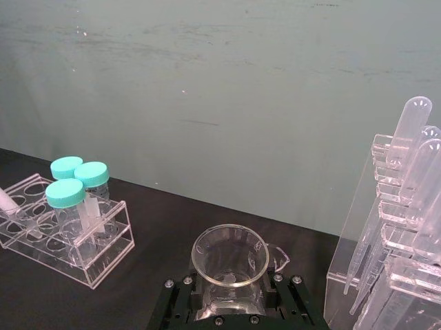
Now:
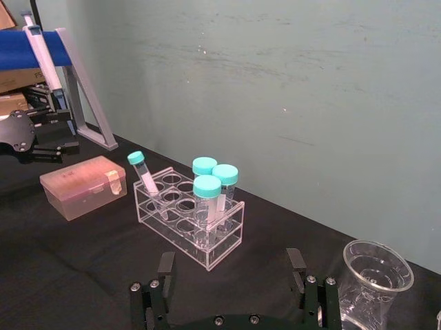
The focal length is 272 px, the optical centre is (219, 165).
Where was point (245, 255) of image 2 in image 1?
[138, 259]
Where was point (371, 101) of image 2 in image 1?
[262, 74]
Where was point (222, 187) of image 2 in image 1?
[88, 190]
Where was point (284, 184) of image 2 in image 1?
[196, 168]
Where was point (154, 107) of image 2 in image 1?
[39, 103]
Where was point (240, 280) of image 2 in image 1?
[132, 291]
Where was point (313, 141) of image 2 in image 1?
[216, 120]
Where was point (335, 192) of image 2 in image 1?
[245, 168]
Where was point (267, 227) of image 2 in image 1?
[164, 221]
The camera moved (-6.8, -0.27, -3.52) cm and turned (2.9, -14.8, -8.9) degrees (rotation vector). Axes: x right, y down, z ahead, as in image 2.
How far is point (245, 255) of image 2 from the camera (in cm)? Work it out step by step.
In image 1: (138, 259)
Lens distortion: small
With the camera's turn undone = (138, 259) rotated by (-2.9, 14.8, 8.9) degrees = (196, 262)
Parallax in x = 196 - 245 = -49 px
Pixels from centre = 196 - 219 = -23 px
Depth = (focal length · move right - pixels from centre · move ahead) / parallax = (272 · (-6.8) - (-23) · (-3.52)) / (-49) = (-1849.6 - 80.96) / (-49) = -1930.56 / (-49) = 39.4 cm
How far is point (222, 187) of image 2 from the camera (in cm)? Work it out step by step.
In image 1: (88, 190)
Lens distortion: small
With the camera's turn undone = (88, 190) rotated by (-2.9, 14.8, 8.9) degrees = (163, 187)
Parallax in x = 163 - 222 = -59 px
Pixels from centre = 163 - 219 = -56 px
Depth = (focal length · move right - pixels from centre · move ahead) / parallax = (272 · (-6.8) - (-56) · (-3.52)) / (-59) = (-1849.6 - 197.12) / (-59) = -2046.72 / (-59) = 34.7 cm
